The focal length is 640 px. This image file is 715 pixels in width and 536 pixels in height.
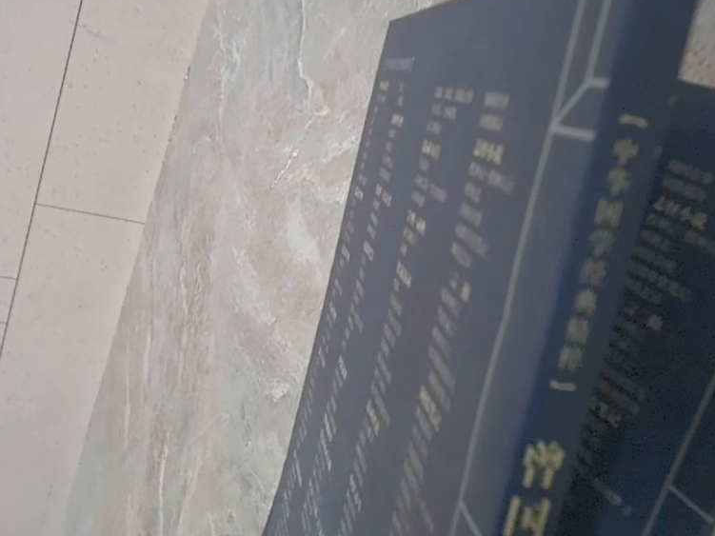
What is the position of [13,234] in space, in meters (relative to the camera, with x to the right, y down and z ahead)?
(-0.244, -0.025, 0.471)

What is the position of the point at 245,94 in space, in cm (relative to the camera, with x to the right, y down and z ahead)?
(-6.1, -8.9, 34.5)

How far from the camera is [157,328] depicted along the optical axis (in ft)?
1.404

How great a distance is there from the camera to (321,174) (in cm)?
26.6

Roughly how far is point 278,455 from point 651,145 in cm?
23.2

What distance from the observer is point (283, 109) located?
0.304 m

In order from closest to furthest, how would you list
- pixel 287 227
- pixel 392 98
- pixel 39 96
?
pixel 392 98 < pixel 287 227 < pixel 39 96

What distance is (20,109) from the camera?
0.434 m

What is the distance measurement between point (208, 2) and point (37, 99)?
13.0 cm

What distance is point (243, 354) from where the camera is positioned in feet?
1.023

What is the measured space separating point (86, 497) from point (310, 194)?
0.377 meters

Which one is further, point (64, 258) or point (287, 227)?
point (64, 258)

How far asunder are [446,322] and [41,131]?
0.431m

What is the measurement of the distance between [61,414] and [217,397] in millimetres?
282

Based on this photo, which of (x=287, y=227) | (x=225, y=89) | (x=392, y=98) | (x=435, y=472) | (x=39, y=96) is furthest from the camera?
(x=39, y=96)

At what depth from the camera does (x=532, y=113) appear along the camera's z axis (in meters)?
0.076

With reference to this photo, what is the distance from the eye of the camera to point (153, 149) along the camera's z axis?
479 millimetres

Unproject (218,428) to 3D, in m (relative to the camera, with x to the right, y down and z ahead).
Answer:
(-0.066, 0.071, 0.326)

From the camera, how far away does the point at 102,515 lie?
48.6 centimetres

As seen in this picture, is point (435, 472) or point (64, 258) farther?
point (64, 258)

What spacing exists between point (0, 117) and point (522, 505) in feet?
1.493

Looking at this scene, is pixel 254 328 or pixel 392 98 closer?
pixel 392 98

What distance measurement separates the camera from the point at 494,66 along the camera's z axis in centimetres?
8.8
